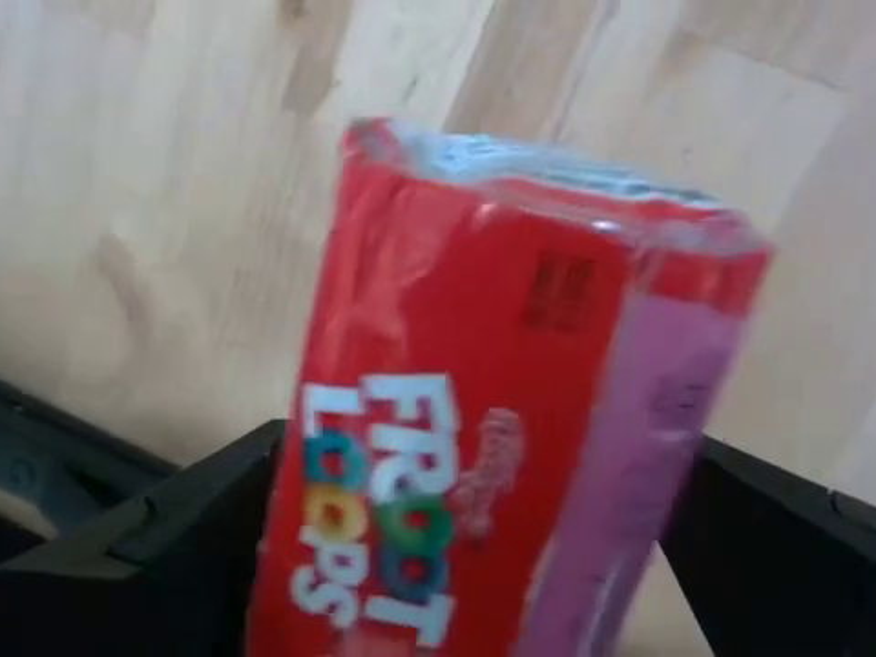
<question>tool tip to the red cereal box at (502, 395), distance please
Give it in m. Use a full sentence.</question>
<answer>The separation between the fingertips and the red cereal box at (502, 395) measures 0.05 m.</answer>
